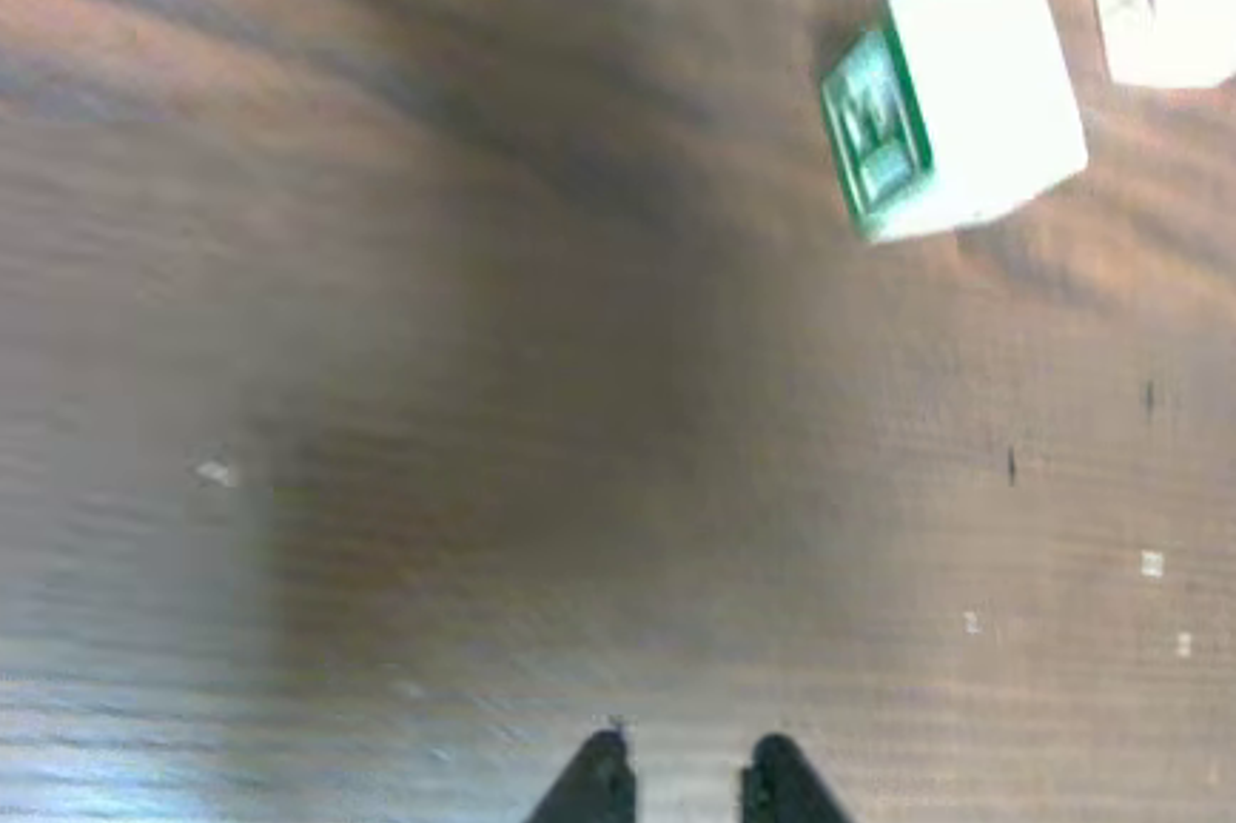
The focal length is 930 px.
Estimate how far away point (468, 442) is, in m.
0.152
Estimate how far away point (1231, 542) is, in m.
0.196
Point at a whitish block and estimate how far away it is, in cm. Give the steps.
Location: (952, 121)
Endpoints: (828, 134), (1067, 77)
Span in the image = sqrt((1067 - 828)^2 + (134 - 77)^2) = 246 px
True span ≈ 4.2 cm
Depth = focal length * true span / span in the image = 930 * 4.2 / 246 = 15.9 cm
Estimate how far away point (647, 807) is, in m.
0.155
